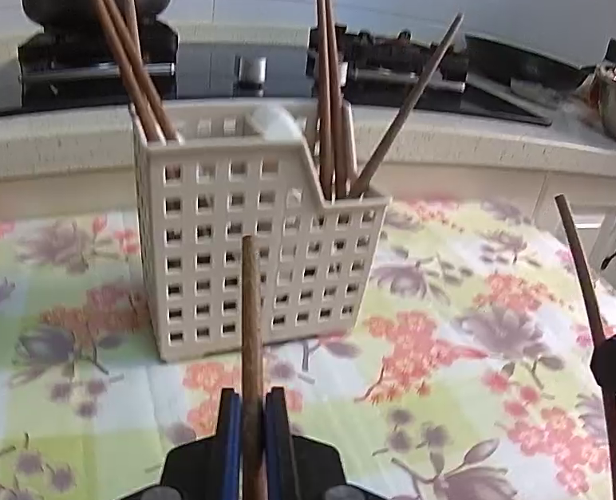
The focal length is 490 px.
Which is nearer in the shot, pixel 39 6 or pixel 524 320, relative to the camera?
pixel 524 320

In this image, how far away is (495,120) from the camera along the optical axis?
61.9 cm

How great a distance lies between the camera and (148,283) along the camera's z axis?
304 mm

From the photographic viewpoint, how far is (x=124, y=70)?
249 millimetres

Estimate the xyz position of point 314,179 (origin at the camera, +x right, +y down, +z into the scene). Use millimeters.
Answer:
(4, -38, 266)

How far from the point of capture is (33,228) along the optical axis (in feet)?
1.379

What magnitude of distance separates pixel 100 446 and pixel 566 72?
1.122 metres

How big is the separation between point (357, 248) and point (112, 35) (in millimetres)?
196

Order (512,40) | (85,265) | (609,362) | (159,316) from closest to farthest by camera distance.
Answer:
1. (609,362)
2. (159,316)
3. (85,265)
4. (512,40)

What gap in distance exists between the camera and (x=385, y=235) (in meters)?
0.492

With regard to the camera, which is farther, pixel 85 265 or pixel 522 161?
pixel 522 161

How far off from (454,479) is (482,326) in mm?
157

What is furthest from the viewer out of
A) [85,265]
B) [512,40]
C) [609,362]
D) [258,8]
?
[512,40]

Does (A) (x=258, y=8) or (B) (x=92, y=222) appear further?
(A) (x=258, y=8)

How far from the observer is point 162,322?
0.919 feet

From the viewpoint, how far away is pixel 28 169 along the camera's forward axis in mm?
389

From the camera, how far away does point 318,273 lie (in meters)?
0.307

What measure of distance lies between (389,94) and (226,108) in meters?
0.378

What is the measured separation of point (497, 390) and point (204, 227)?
8.95 inches

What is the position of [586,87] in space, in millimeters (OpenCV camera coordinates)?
(707, -414, 1050)

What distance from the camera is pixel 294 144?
0.250 meters

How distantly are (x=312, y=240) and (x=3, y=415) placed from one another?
0.215m

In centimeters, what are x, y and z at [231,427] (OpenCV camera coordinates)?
(-1.6, 3.8, 10.1)
